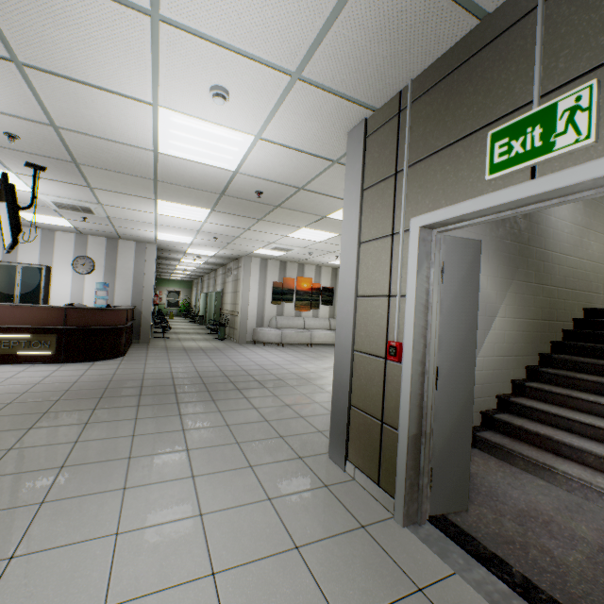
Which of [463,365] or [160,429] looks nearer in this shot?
[463,365]

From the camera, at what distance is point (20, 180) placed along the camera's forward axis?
16.4 feet

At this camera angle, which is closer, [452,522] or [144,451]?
[452,522]

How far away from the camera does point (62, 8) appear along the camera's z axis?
6.33ft

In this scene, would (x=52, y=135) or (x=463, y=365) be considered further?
(x=52, y=135)

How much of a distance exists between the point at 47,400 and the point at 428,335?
16.1ft

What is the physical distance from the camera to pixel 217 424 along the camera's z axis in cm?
367

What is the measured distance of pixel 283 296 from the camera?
12.0 meters

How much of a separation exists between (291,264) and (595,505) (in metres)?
10.6

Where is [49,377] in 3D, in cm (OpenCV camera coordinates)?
(-435, 131, 521)

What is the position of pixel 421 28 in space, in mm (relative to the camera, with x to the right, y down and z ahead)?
(759, -1738, 1921)

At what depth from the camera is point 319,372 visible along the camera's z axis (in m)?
7.06

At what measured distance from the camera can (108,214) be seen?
6.77 metres

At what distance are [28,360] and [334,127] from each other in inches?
281

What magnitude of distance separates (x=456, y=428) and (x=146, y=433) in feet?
10.1

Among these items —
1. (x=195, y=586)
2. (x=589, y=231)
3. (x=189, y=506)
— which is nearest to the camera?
(x=195, y=586)

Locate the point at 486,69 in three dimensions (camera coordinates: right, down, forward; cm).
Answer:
(110, -138, 180)

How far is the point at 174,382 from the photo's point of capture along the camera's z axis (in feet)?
17.7

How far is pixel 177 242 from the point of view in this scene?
31.0 ft

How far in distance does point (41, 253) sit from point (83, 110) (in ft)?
25.9

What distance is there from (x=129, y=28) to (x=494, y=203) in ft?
8.56

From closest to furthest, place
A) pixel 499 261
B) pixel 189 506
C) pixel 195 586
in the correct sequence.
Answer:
pixel 195 586
pixel 189 506
pixel 499 261

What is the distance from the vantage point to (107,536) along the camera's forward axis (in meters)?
1.85
